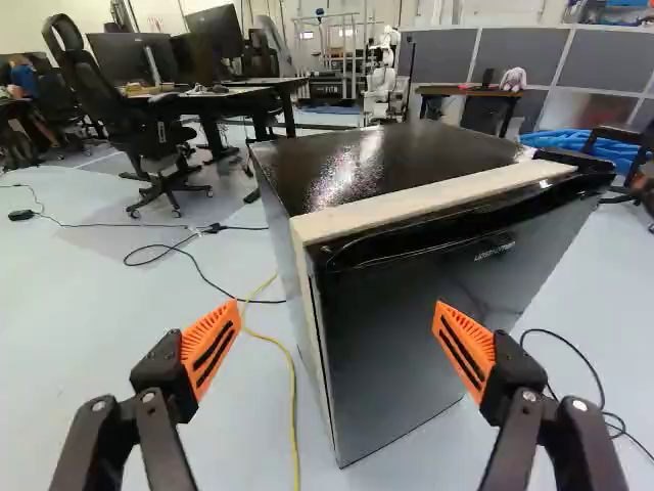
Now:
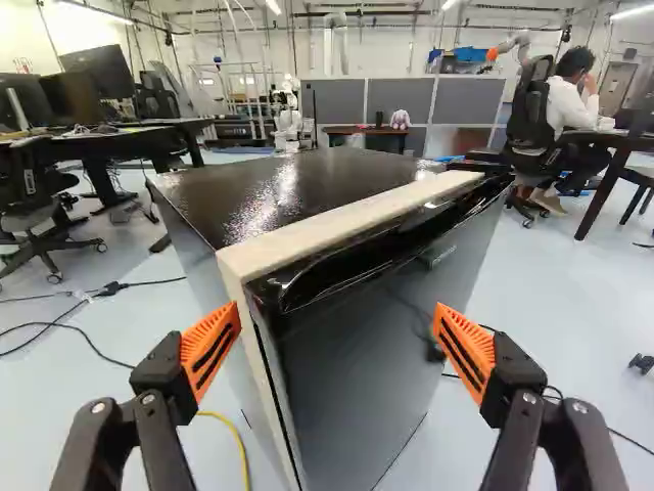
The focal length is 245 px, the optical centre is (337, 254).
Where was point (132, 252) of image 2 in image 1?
[231, 200]
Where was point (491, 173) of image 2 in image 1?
[588, 168]
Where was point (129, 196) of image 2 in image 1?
[232, 151]
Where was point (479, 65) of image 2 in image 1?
[637, 14]
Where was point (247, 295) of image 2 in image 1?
[306, 254]
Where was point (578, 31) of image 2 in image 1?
out of view
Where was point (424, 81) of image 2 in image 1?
[555, 32]
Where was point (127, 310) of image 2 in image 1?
[223, 247]
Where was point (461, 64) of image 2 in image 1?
[613, 10]
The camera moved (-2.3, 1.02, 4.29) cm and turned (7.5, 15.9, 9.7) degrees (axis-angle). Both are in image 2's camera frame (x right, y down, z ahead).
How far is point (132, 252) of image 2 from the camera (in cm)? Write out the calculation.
Same point in image 1: (231, 200)
Lens distortion: small
Without the rotation = (231, 200) rotated by (-7.5, -15.9, -9.7) degrees = (133, 254)
Shift in y = 254 - 252 = 2 px, too small to triangulate
Depth by eye ~ 176.6 cm
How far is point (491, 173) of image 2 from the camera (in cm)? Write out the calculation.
Same point in image 1: (588, 168)
Lens distortion: too large to triangulate
Depth by eye ~ 40.6 cm
